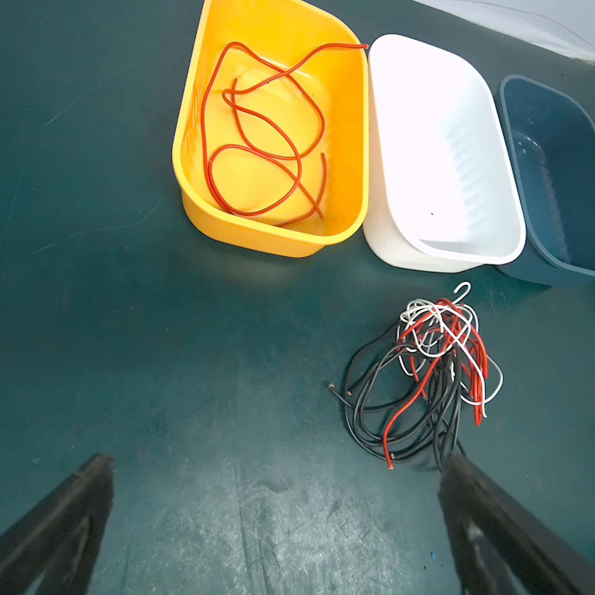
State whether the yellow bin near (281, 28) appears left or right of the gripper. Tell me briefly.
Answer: Looks like right.
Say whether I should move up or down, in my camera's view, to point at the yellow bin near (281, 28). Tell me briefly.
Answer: Needs to go up.
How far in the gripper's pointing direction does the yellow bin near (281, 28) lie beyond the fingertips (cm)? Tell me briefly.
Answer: Around 36.4 cm to go.
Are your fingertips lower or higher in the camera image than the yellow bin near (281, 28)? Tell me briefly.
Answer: In the camera image, the fingertips appear lower than the yellow bin near (281, 28).
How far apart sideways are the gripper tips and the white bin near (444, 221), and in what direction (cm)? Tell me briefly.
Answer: Should be 20.7 cm right.
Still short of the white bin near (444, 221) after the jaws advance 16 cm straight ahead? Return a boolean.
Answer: true
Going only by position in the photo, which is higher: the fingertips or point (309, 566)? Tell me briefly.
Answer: The fingertips are higher in the photo.
